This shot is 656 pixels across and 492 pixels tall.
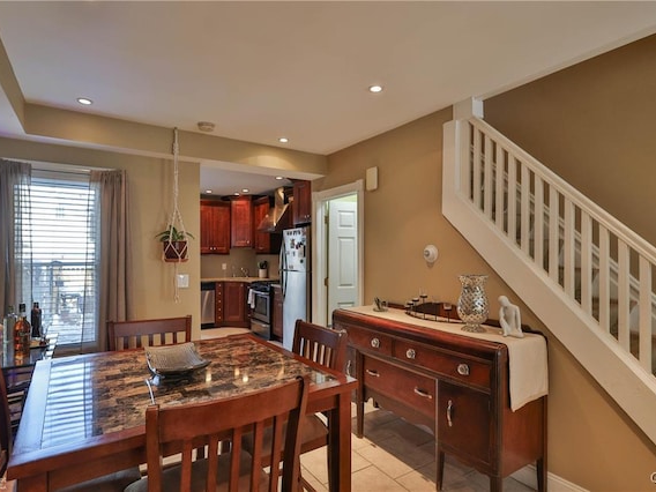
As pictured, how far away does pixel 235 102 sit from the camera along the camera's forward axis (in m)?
2.71

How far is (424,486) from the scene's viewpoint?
2.22 m

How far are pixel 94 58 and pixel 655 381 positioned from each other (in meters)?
3.37

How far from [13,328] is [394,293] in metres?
2.86

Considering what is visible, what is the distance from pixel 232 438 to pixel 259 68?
198 cm

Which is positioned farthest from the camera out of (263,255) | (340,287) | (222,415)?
(263,255)

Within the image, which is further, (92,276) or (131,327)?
(92,276)

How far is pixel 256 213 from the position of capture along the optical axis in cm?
689

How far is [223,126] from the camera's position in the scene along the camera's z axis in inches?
127

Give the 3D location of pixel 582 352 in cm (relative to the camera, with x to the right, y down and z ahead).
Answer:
(139, 58, 205)

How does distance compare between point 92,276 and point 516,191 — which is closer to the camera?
point 516,191

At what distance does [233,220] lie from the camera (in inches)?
274

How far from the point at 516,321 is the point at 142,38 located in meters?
2.57

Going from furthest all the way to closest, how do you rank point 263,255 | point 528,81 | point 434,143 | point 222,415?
1. point 263,255
2. point 434,143
3. point 528,81
4. point 222,415

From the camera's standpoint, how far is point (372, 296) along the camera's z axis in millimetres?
3629

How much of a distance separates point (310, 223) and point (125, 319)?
226 centimetres

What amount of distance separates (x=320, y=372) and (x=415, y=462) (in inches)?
52.9

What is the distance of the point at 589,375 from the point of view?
2051 millimetres

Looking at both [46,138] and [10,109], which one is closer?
[10,109]

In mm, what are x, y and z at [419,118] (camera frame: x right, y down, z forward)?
(759, -1057, 3083)

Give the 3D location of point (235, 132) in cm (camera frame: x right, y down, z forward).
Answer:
(-85, -104, 338)

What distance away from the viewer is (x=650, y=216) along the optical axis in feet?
7.29

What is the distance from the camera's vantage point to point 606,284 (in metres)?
2.01
